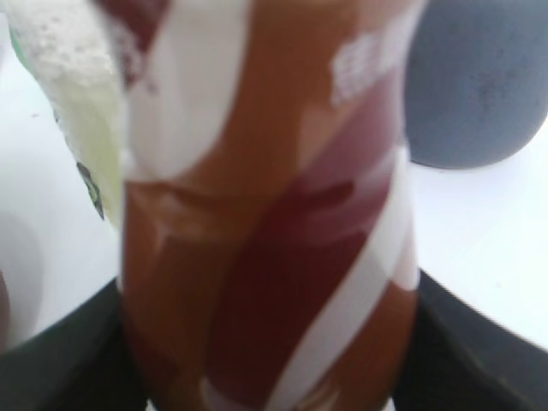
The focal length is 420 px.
**Question:** Taking depth into account, what's the distance between the spot at pixel 63,104 and the spot at pixel 510,287?
**Answer:** 16.8 cm

**Question:** Tell me how far into the scene the spot at pixel 486,78 sits, measured from the camera.
**Answer:** 16.6 cm

**Question:** How far apart, point to point, are the spot at pixel 96,20 and the spot at pixel 406,87?
**Answer:** 12.4 cm

